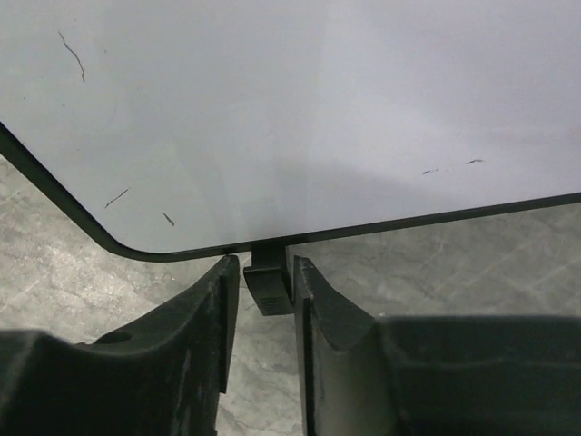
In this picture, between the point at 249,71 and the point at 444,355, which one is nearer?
the point at 444,355

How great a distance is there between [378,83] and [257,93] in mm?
26

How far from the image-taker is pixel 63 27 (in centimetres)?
6.7

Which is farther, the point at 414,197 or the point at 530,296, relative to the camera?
the point at 530,296

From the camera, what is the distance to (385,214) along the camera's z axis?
0.130m

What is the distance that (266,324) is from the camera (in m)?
0.168

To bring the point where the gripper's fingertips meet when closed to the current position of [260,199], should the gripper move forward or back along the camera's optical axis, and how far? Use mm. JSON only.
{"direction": "back", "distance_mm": 33}

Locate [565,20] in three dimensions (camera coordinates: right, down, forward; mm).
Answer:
(54, -39, 78)

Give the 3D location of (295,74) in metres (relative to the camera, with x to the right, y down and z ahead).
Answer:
(0.001, -0.030, 0.081)

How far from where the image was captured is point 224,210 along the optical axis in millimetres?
119

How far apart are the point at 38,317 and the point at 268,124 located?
0.477ft

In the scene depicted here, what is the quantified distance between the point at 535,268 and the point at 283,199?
0.389 feet

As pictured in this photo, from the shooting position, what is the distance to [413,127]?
0.098 meters

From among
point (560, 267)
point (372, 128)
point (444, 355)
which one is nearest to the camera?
point (444, 355)

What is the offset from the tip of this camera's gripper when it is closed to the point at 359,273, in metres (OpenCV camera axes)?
(0.038, 0.006, 0.018)

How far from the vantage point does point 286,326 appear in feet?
0.551

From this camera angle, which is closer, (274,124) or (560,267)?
(274,124)

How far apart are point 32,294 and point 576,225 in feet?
0.769

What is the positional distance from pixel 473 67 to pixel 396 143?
0.025 metres

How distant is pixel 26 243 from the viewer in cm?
16.7

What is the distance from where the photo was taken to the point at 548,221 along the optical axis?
0.166m

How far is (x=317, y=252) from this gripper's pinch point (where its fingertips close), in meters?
0.027

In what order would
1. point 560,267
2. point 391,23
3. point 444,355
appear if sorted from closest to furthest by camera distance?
point 444,355
point 391,23
point 560,267

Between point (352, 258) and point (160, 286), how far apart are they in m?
0.083

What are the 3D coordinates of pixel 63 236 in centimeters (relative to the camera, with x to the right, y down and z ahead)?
(-9.8, 0.8, 16.7)

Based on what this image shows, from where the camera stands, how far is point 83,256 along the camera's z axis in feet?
0.549

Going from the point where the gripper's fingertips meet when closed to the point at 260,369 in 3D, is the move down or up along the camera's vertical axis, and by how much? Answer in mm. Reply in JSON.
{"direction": "down", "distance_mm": 47}
